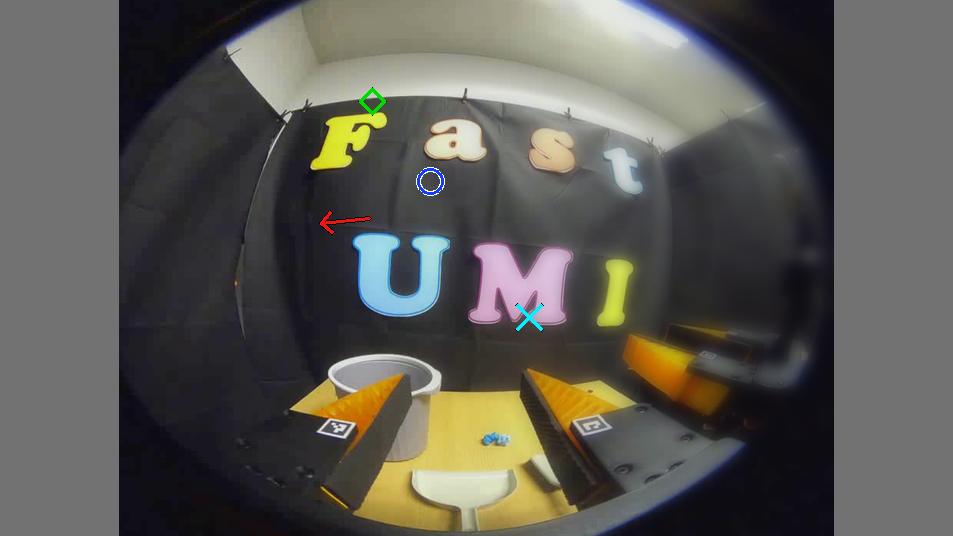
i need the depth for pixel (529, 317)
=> It's about 0.816 m away.
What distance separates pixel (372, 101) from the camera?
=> Depth: 0.805 m.
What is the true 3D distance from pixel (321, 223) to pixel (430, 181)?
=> Estimated: 0.440 m.
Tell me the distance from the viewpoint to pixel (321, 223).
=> It's about 0.767 m away.
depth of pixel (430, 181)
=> The camera is 0.813 m from pixel (430, 181).
